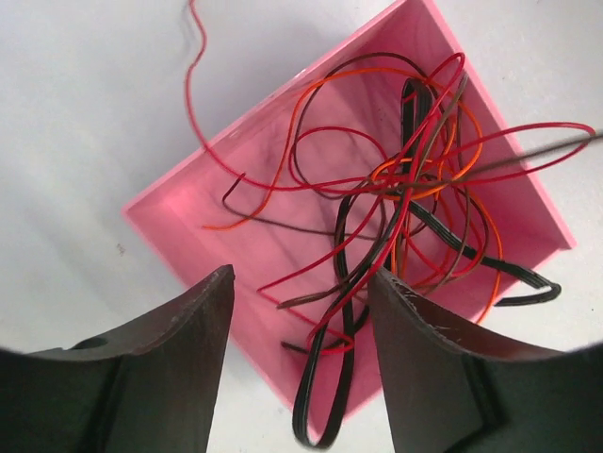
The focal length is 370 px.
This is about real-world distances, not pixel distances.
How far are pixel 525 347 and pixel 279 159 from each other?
18.6 centimetres

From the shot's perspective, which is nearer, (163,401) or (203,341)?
(163,401)

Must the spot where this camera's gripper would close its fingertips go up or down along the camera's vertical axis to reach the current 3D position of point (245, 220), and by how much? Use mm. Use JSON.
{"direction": "up", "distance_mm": 21}

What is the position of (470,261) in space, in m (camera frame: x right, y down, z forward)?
(0.095, 0.021, 0.207)

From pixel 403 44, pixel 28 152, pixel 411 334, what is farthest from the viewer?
pixel 28 152

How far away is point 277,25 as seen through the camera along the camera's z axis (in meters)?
0.230

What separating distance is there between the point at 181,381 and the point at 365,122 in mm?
196

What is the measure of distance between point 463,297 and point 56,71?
0.272 m

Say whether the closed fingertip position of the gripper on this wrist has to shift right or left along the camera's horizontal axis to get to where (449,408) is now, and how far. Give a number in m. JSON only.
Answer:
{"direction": "right", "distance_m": 0.028}

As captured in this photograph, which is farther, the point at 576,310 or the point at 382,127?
the point at 576,310

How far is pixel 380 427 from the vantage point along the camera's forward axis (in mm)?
272

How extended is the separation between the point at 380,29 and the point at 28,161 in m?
0.220

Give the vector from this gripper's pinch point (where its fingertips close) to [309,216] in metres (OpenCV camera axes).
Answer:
(0.006, -0.023, 0.090)

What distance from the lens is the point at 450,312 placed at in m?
0.095

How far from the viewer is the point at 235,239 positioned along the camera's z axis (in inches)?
9.22

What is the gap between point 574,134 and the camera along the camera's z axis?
0.261 meters

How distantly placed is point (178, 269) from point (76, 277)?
101 mm

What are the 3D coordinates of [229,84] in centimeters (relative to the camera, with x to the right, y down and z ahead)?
(-4.6, -8.8, 23.1)

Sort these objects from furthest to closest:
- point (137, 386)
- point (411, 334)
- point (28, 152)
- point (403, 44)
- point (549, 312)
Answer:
point (549, 312) > point (28, 152) > point (403, 44) > point (411, 334) > point (137, 386)

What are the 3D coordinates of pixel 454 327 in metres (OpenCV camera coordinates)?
(0.034, 0.023, 0.083)

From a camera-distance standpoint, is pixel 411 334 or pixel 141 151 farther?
pixel 141 151

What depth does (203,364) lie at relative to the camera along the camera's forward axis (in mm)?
101

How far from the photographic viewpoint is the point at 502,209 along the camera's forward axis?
217mm

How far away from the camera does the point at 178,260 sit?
0.185 metres

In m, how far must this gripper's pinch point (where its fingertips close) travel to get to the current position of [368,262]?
0.096

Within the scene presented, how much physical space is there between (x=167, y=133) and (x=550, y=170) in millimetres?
266

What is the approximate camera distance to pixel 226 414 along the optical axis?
0.256 meters
